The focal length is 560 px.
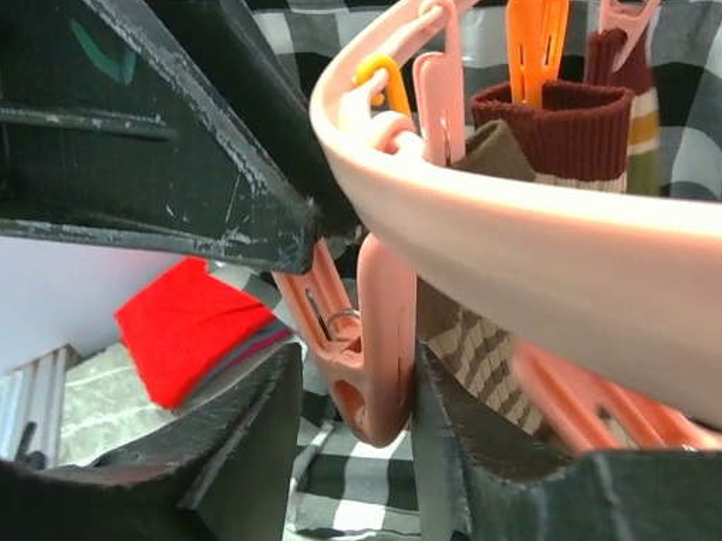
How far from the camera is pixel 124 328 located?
696 millimetres

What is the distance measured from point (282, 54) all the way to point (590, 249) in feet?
1.218

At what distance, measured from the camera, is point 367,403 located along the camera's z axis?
140mm

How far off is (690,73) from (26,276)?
2.487ft

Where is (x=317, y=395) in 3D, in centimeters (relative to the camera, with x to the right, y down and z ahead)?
(-3.9, 11.4, 50.6)

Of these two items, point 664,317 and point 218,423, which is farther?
point 218,423

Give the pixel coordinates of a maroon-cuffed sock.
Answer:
(553, 128)

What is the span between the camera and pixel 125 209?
0.120 meters

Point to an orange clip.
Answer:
[537, 29]

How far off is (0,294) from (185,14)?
0.743 m

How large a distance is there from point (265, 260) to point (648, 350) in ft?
0.235

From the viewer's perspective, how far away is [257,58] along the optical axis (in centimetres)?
12.8

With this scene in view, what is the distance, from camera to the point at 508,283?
79 mm

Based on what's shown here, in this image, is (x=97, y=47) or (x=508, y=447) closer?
(x=508, y=447)

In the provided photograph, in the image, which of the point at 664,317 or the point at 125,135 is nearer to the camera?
the point at 664,317

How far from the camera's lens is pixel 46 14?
11.2 cm

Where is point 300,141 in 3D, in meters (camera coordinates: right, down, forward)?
(-0.014, -0.030, 0.130)

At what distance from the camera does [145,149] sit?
0.114 metres

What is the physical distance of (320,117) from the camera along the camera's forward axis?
0.379 ft
